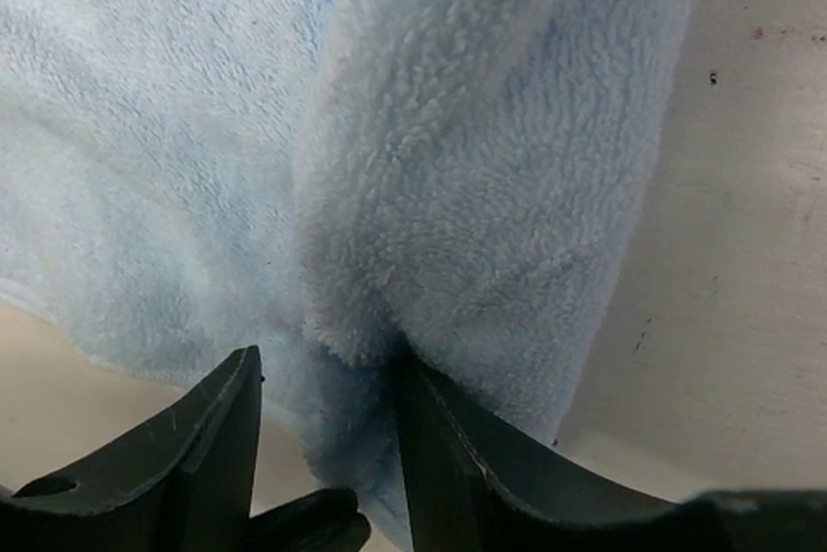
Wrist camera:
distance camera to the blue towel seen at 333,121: 101 millimetres
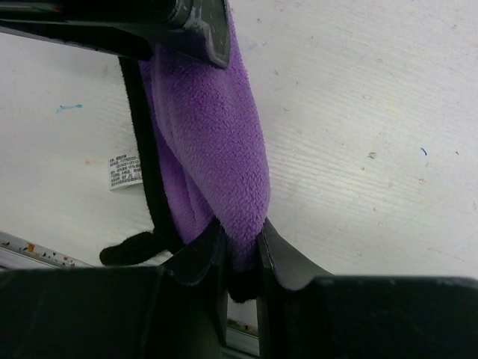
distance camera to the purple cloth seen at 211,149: 120 millimetres
